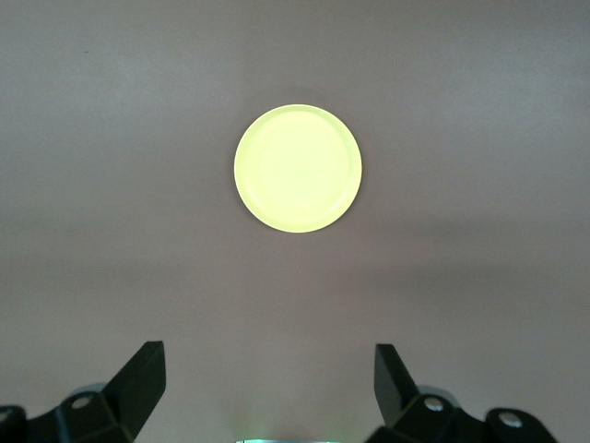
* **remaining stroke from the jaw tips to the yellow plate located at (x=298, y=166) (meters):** 0.380
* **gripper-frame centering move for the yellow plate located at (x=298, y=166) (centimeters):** right by 1.6, then up by 10.0
